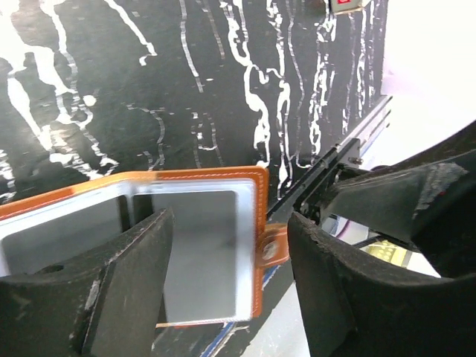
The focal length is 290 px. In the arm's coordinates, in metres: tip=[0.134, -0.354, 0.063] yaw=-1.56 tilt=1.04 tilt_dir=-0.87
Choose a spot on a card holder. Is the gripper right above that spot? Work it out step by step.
Card holder: pixel (225, 245)
Going straight down, the gripper lands at: (220, 214)
Gap right in the picture ≈ 0.003 m
Gap up in the picture ≈ -0.019 m
Picture right, in the arm's axes = (cos(yaw), sin(yaw)) = (cos(-1.56), sin(-1.56)) = (0.011, -1.000)
Picture up, in the arm's axes = (-sin(yaw), cos(yaw)) = (1.000, 0.011)
Move = gap right * picture right + gap up * picture up = 0.003 * (0.011, -1.000) + (-0.019) * (1.000, 0.011) = (-0.019, -0.003) m
New position = tip + move = (0.134, -0.354) + (-0.019, -0.003) = (0.115, -0.357) m
Distance to move = sqrt((-0.019)^2 + (-0.003)^2) = 0.019 m
Lined up (within 0.02 m)? 0.019 < 0.02, so yes
